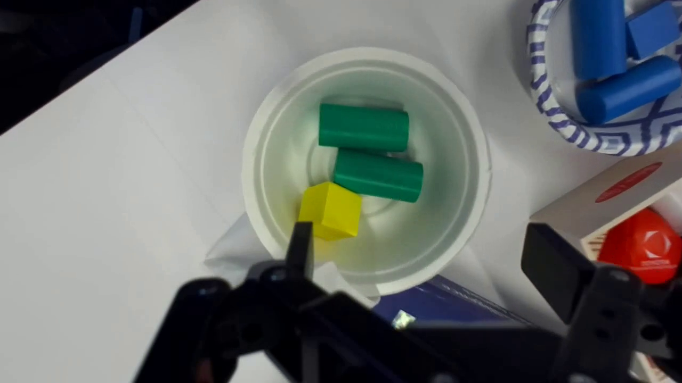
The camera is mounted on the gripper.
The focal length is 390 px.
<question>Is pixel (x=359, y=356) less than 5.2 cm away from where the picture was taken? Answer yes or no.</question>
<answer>No</answer>
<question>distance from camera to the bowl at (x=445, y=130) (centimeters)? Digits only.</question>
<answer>26.6</answer>
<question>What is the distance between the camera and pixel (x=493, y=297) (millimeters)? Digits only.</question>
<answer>330</answer>
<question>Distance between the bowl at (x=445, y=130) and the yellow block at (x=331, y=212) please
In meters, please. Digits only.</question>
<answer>0.095</answer>
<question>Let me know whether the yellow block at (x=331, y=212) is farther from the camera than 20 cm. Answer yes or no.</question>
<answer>Yes</answer>
